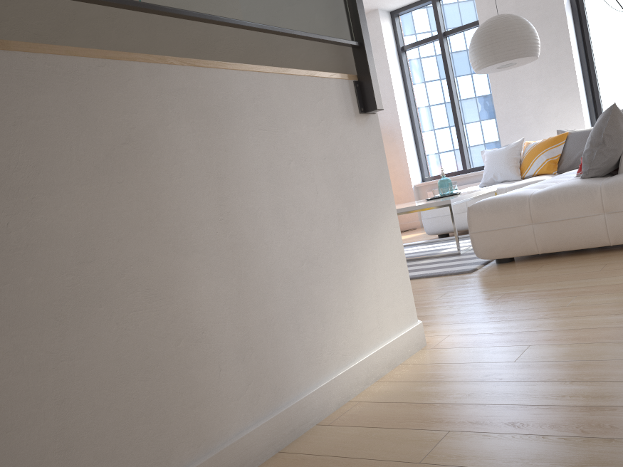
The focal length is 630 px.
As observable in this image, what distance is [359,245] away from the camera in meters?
2.17

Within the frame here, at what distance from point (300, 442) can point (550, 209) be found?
2624mm

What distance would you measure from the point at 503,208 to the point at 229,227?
267 centimetres

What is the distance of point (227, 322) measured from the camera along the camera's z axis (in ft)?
5.27

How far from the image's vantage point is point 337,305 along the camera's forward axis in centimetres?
201

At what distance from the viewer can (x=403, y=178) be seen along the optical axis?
869 centimetres

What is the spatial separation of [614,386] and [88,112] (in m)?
1.46

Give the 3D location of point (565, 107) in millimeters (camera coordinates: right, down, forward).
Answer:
(2971, -1476, 7366)

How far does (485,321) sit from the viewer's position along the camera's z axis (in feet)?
8.61

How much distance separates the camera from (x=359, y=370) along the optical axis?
204cm

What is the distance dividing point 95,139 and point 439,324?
5.97ft

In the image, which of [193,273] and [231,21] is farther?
[231,21]

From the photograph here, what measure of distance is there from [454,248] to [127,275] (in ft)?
14.1

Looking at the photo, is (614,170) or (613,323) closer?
(613,323)

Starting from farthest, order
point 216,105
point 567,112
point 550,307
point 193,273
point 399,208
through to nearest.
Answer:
point 567,112 → point 399,208 → point 550,307 → point 216,105 → point 193,273

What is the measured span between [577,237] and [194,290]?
2859 mm

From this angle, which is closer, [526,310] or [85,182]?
[85,182]

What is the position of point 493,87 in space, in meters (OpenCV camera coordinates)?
(2.25, -1.80, 7.80)

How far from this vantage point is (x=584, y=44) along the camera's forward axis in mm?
7545

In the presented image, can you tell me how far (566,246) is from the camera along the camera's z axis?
3760 mm

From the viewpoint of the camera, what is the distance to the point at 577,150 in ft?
20.5

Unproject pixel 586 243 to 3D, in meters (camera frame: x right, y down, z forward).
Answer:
(1.62, 0.06, 3.69)

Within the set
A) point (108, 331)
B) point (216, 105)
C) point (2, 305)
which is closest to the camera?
point (2, 305)
